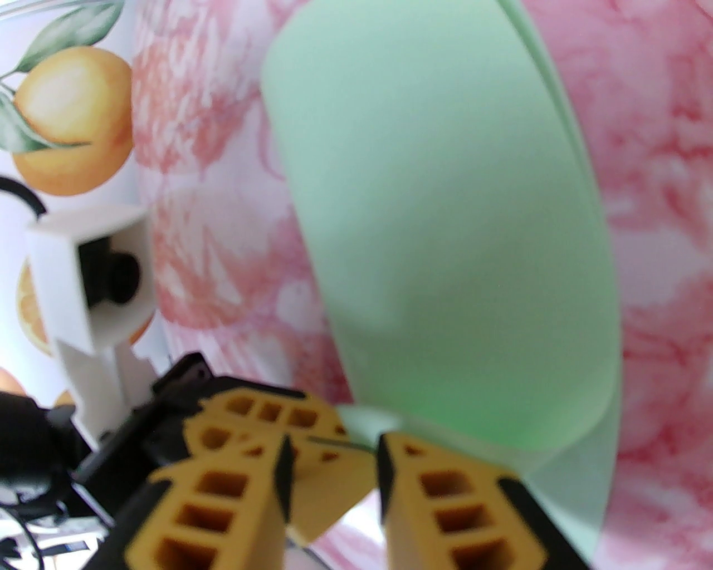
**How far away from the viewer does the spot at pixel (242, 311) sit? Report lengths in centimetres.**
22.0

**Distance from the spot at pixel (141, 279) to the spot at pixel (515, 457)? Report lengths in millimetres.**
130

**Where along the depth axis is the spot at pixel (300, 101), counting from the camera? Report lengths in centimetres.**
11.9

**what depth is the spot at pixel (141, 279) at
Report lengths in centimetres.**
11.7

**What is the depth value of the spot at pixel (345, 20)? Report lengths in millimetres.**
93

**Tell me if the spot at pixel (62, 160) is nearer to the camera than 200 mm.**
no

